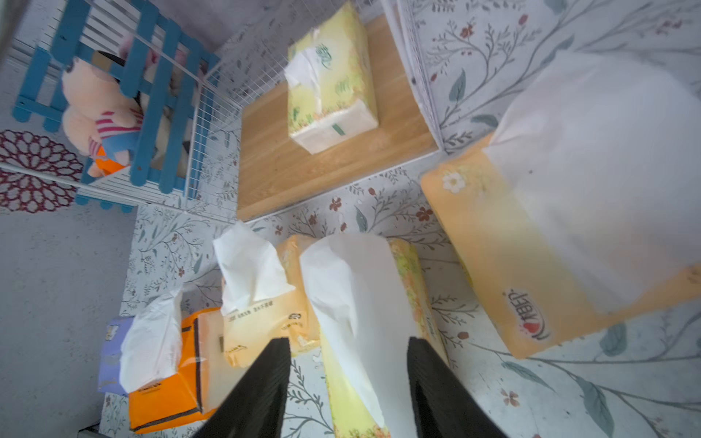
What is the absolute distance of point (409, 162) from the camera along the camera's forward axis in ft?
0.82

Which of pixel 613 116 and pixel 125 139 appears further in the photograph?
pixel 125 139

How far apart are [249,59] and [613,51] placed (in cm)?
51.3

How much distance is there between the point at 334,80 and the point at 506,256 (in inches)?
8.14

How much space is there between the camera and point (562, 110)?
5.26 inches

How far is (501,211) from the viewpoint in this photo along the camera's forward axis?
0.15 m

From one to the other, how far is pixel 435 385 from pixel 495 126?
0.22 metres

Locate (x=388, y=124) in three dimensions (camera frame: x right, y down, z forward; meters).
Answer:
(0.044, -0.090, 0.262)

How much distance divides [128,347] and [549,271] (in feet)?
1.38

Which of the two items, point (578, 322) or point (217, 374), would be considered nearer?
point (578, 322)

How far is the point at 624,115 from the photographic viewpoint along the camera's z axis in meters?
0.12

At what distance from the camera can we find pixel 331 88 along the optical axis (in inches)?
9.59

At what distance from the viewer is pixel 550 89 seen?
0.464 feet

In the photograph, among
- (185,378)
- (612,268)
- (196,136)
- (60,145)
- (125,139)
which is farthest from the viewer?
(60,145)

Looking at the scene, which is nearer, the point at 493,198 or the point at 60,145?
the point at 493,198

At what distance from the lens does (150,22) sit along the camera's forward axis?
0.42 metres

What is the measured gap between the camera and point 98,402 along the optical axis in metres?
0.54

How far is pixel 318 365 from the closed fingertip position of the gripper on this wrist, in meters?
0.19

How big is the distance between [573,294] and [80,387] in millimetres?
848

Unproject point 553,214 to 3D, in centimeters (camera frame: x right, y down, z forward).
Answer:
(11.4, 0.0, 13.5)

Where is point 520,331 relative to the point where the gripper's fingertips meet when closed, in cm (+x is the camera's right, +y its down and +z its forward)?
(9.9, 1.2, 4.6)

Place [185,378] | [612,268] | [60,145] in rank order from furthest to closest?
[60,145] → [185,378] → [612,268]

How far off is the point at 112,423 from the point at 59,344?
0.21 metres

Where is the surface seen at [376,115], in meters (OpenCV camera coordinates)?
(0.030, -0.097, 0.256)

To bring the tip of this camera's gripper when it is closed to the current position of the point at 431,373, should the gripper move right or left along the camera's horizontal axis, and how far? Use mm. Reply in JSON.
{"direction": "right", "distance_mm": 24}

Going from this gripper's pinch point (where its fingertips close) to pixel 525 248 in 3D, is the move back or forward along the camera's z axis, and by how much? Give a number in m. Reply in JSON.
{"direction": "forward", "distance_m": 0.046}

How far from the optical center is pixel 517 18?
229 mm
